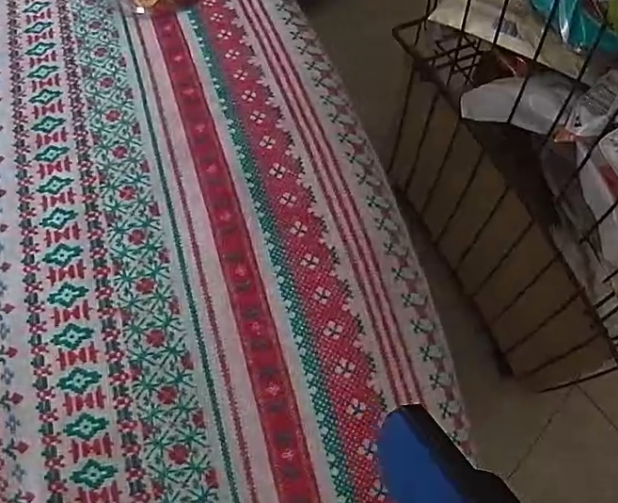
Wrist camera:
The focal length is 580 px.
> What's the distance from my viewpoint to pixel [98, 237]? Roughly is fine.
Depth: 22 cm.
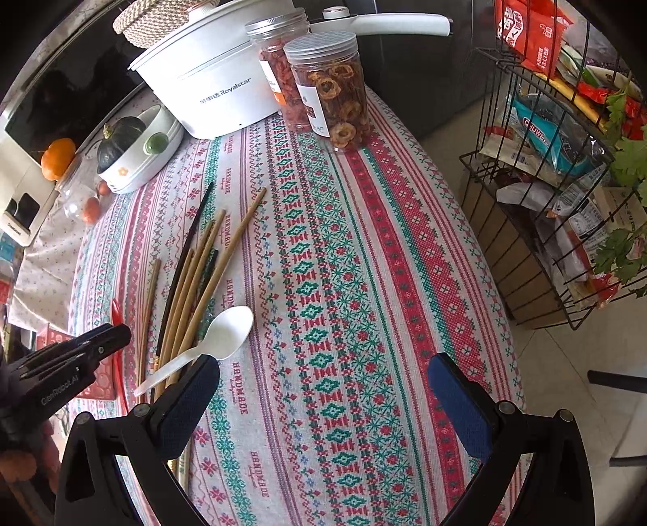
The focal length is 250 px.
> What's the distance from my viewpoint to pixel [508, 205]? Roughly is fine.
Depth: 26 cm.
